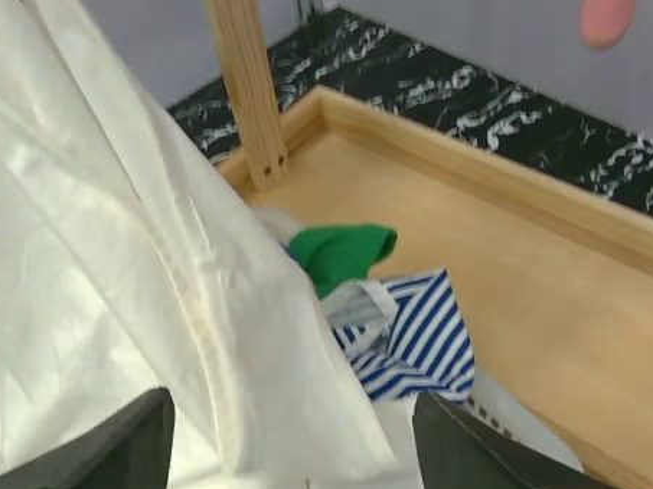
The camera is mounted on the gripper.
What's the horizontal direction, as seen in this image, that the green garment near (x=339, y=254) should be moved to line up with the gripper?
left
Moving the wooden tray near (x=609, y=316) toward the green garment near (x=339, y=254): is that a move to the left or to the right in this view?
left
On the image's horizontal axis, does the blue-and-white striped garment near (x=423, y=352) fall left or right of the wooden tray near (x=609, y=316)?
left
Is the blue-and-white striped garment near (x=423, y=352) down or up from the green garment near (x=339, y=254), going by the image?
down
